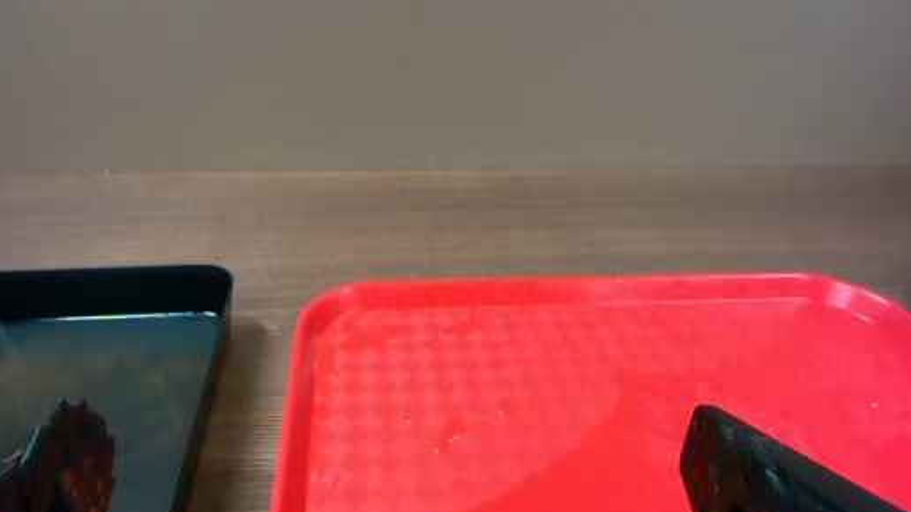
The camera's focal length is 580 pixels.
**Question:** The tray @ 492,400, left of the hand or right of it?
1: right 2: left
**Answer:** 1

**Question:** How far forward of the tool tip is the tray @ 492,400, along the tool axis?
1: 29.2 centimeters 2: 18.3 centimeters
**Answer:** 2

